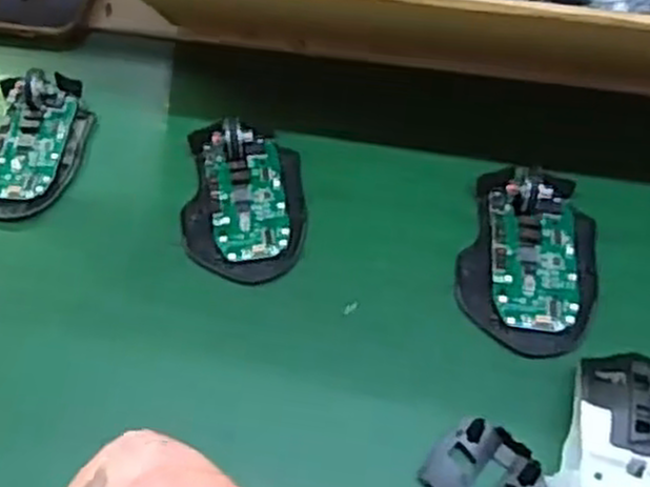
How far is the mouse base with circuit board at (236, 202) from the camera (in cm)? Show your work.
Endpoints: (239, 119), (239, 284)
Physical span ≈ 10.0 cm
Span in pixels = 284 − 119 = 165 px
Focal length ≈ 820 px
Distance from the camera = focal length × physical span ÷ span in pixels = 820 × 10.0 ÷ 165 = 49.7 cm
